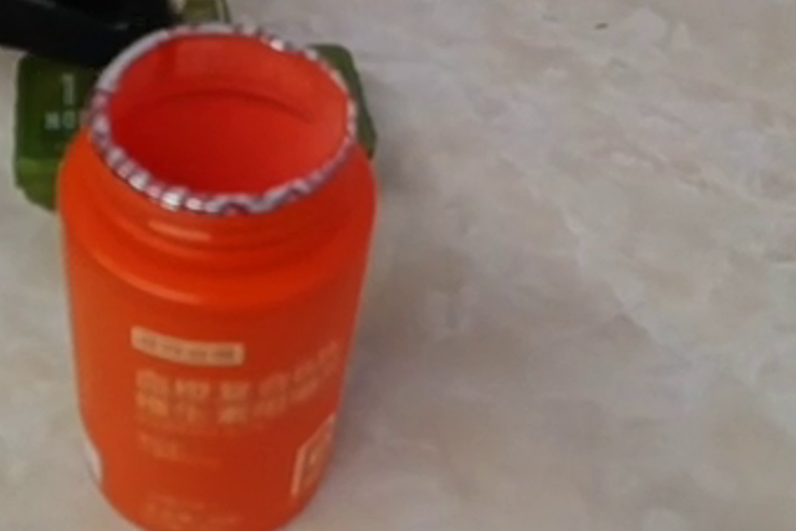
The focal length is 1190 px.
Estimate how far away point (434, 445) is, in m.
0.262
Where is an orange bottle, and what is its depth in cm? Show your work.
Position in the image: (243, 369)
Edges: (70, 285), (361, 285)
Size in the image = 361 - 70 = 291 px
Physical size: about 4.8 cm
Depth = focal length * physical size / size in the image = 1190 * 4.8 / 291 = 19.6 cm
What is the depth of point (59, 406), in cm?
25.6
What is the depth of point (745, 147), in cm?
34.6
